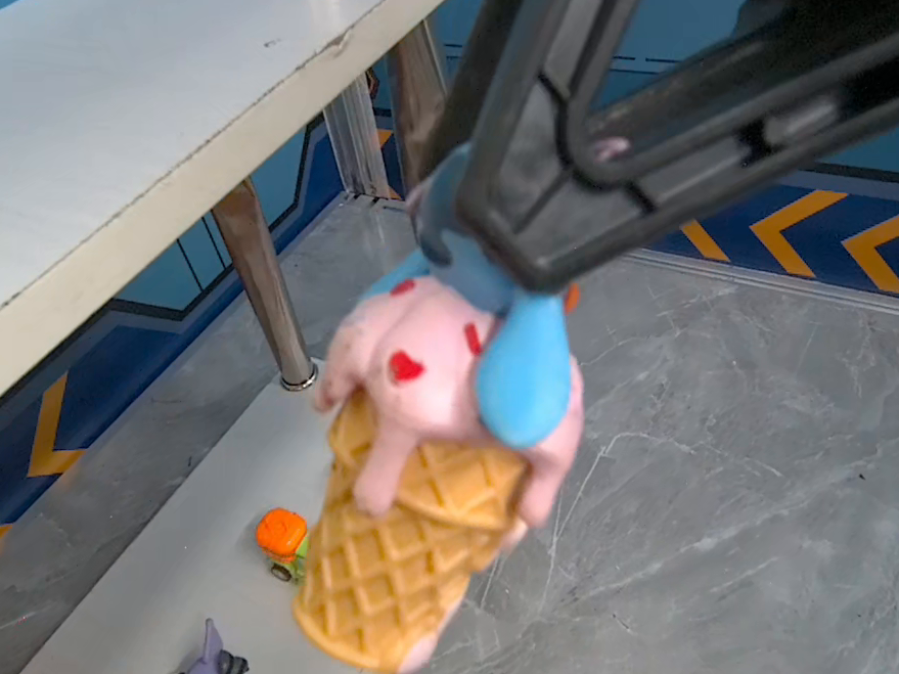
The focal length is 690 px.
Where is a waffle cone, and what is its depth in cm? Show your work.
Position in the image: (392, 566)
Edges: (322, 515), (474, 573)
Size in pixels = sqrt((474 - 322)**2 + (573 - 515)**2) = 163 px
True size ~ 2.3 cm
Distance = focal length * true size / size in pixels = 690 * 2.3 / 163 = 9.7 cm
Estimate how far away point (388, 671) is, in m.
0.100
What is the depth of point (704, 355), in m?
0.593
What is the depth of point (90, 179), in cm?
18.8
